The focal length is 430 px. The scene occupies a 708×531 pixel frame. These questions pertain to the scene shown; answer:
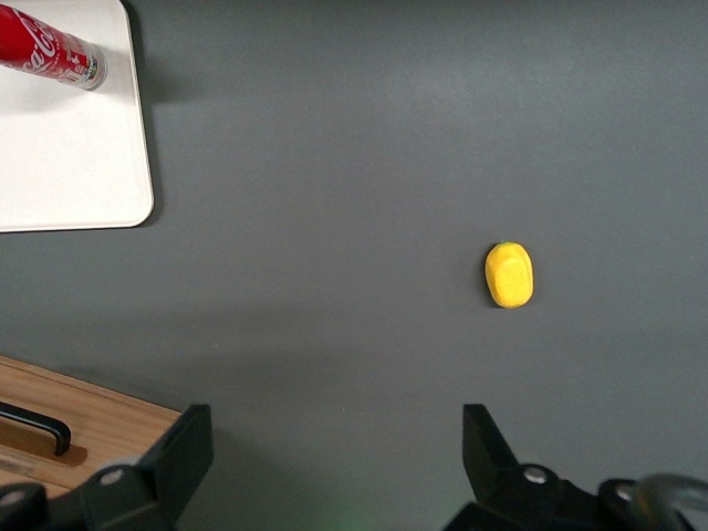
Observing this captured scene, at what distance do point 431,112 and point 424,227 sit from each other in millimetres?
136

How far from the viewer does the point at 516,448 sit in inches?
23.36

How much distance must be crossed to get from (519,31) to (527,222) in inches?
8.67

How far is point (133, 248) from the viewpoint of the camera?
533 millimetres

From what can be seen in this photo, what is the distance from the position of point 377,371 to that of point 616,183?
0.381 meters

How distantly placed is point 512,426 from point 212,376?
1.361 ft

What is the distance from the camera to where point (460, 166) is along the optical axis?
512 mm

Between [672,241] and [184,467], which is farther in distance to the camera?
[672,241]

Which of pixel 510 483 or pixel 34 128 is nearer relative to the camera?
pixel 510 483

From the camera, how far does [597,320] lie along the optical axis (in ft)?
1.816

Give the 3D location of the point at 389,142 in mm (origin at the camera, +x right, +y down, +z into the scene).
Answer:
(37, -147, 506)

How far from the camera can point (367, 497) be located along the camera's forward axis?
61.0 cm

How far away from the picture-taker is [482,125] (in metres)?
0.502

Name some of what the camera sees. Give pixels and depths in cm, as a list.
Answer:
- tray [68,143]: 50.5 cm

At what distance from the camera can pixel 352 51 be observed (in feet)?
1.592

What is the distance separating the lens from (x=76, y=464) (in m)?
0.459

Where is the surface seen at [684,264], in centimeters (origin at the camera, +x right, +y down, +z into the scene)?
(41.5, -0.2, 53.9)

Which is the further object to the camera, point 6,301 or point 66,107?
point 6,301
